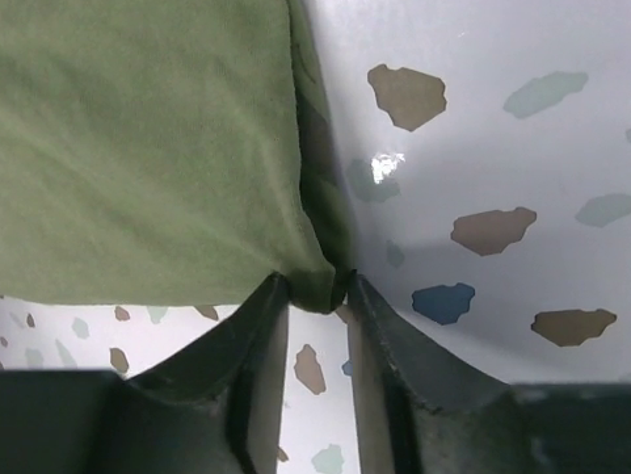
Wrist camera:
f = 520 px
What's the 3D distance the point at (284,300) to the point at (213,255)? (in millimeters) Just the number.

35

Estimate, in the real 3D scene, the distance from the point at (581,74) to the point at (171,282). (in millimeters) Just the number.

133

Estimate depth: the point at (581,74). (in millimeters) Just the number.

103

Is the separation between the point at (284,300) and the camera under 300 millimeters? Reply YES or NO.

YES

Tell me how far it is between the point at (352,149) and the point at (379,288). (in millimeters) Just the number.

42

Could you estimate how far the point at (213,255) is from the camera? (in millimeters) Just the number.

159

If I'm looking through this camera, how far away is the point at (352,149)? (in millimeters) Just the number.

135

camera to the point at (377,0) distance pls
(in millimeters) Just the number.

116

